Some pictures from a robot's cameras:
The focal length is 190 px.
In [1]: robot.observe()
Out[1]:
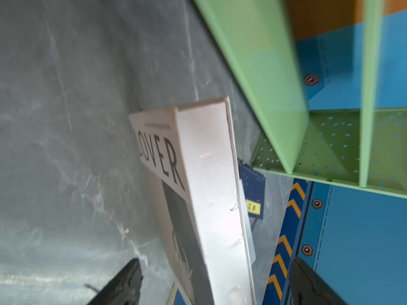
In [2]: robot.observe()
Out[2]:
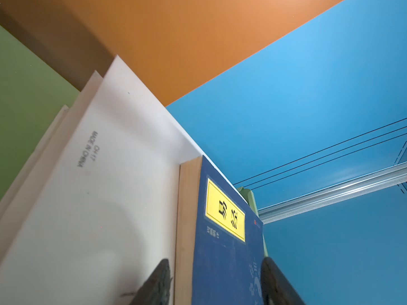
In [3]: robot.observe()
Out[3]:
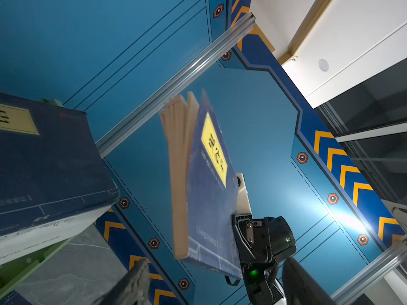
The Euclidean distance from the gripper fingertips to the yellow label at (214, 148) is 0.11 m.
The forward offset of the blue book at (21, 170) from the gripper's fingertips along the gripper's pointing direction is 0.09 m.
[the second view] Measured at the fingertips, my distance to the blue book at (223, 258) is 0.06 m.
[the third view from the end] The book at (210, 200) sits 0.05 m from the gripper's fingertips.
